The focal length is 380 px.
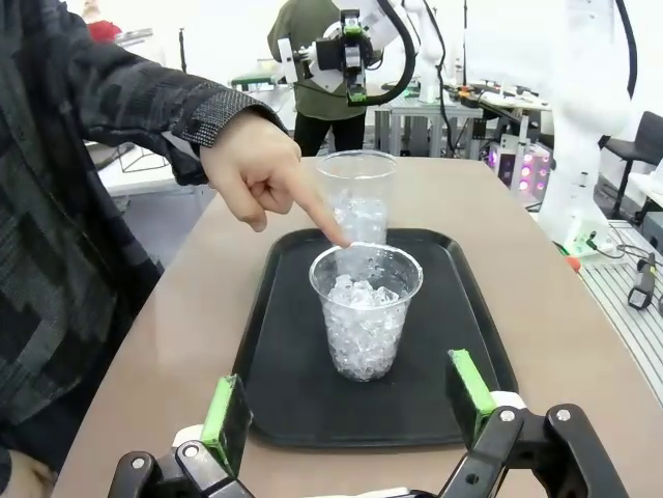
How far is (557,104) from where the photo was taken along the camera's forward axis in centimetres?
64.3

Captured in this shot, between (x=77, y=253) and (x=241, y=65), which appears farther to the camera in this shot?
(x=241, y=65)

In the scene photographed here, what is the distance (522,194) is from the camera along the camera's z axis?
2.475 meters

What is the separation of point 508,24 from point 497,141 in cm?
123.0

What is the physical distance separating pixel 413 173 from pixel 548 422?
0.721 meters

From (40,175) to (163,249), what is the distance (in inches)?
80.65

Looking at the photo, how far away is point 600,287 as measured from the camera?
0.633 metres

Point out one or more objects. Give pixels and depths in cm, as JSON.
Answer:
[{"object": "pointed-at cup", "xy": [364, 311], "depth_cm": 27.7}]

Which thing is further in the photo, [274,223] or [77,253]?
[274,223]

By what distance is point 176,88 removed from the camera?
12.52 inches

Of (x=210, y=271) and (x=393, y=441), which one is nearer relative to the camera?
(x=393, y=441)

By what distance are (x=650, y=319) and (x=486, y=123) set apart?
6.276 feet

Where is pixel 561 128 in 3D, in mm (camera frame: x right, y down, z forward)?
(481, -265, 653)

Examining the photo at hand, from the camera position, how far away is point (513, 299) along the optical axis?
0.430 metres

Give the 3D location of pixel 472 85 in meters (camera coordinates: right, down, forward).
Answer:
(0.971, -1.167, 2.290)

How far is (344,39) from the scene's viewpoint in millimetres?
469

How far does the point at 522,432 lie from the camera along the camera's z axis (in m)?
0.089

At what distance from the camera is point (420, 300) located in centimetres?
43.3
